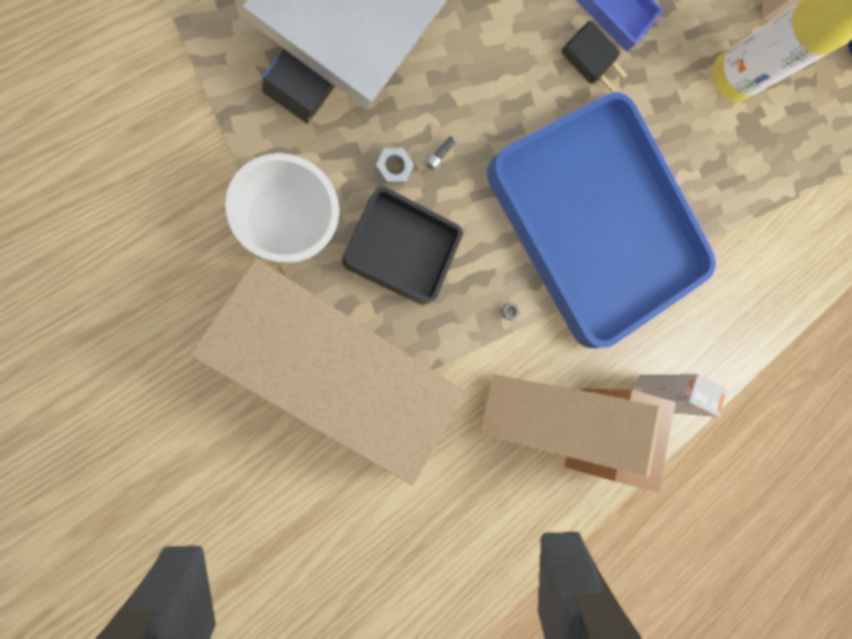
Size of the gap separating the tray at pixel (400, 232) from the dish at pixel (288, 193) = 0.6 inches
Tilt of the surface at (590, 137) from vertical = 90°
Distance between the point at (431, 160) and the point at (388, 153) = 1.4 inches
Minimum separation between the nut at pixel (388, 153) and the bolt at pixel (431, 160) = 0.5 inches
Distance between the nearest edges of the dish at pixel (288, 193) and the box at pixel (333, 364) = 0.2 inches
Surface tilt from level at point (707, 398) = 0°
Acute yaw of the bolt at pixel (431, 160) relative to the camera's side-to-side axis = 51°
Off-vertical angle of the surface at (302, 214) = 90°
